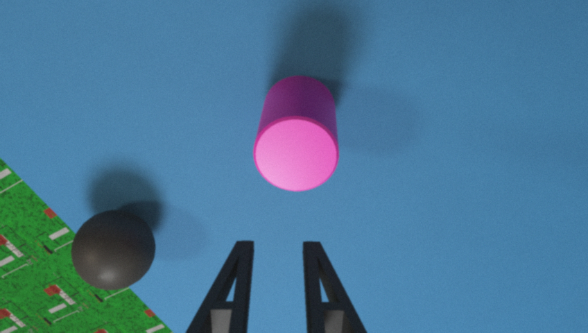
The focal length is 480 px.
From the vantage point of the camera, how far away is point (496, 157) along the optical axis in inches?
9.77

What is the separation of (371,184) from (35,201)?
1.35 metres

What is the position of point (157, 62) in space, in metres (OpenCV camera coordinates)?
(-0.065, -0.050, 0.229)

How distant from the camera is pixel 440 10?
0.21 metres

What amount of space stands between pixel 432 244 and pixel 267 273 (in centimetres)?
9.9

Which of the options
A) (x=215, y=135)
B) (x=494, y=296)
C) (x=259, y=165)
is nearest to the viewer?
(x=259, y=165)

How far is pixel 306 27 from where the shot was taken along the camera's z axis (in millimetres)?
218

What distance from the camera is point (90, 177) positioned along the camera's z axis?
26.4 centimetres

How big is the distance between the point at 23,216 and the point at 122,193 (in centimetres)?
132.0

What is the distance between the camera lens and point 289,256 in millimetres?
287

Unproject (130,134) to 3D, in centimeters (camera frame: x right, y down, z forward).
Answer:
(-8.5, -1.7, 24.9)

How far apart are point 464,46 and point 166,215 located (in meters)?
0.18

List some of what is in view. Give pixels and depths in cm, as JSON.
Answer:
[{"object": "ball", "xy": [113, 250], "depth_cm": 24.1}, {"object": "cylinder", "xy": [297, 134], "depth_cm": 19.2}]

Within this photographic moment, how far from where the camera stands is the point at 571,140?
24.2 centimetres

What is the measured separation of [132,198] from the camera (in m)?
0.27

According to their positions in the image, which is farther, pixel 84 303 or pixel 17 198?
pixel 84 303

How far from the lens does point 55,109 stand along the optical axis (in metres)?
0.24

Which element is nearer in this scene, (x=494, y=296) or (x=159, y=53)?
(x=159, y=53)
